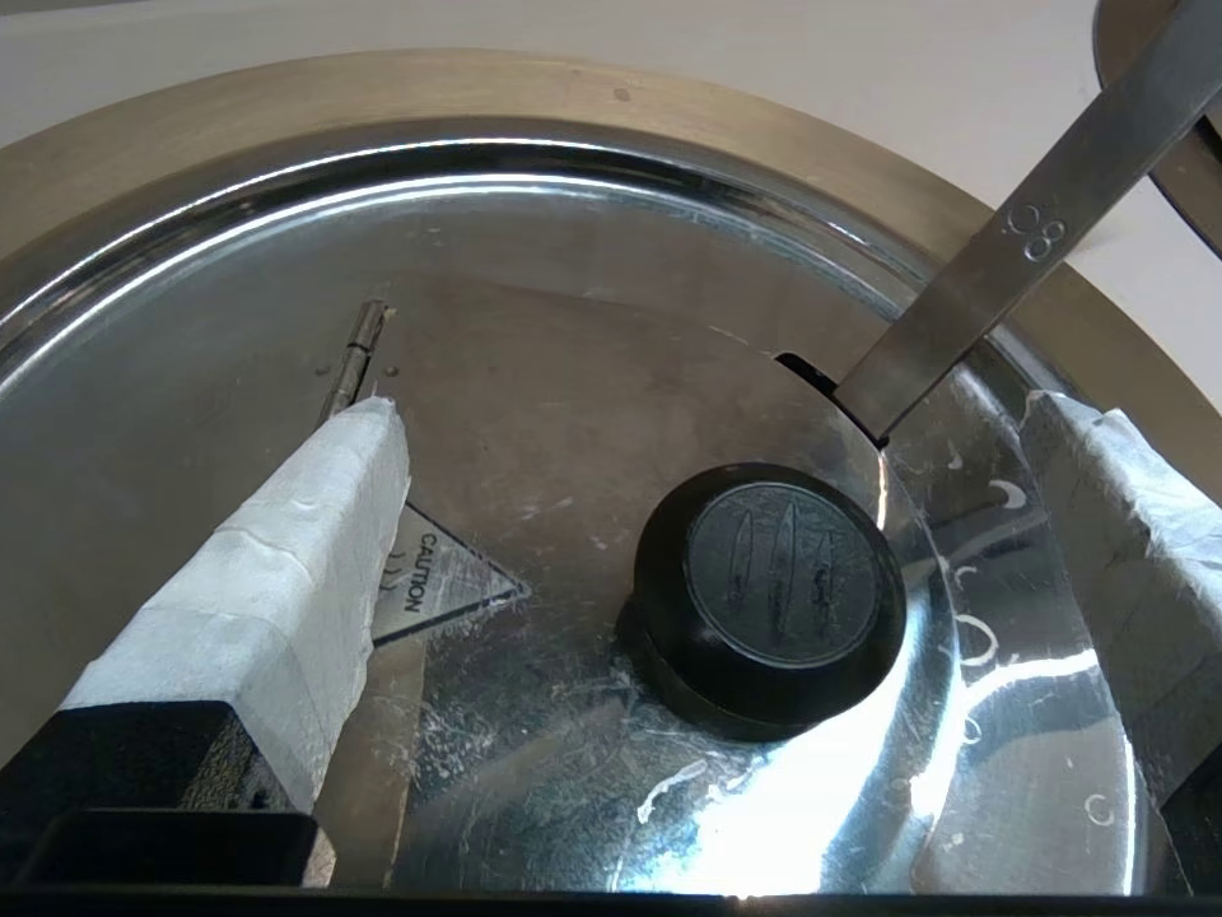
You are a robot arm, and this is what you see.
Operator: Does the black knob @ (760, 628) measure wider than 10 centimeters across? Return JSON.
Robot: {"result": false}
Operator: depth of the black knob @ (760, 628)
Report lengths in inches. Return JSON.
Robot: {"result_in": 5.1}
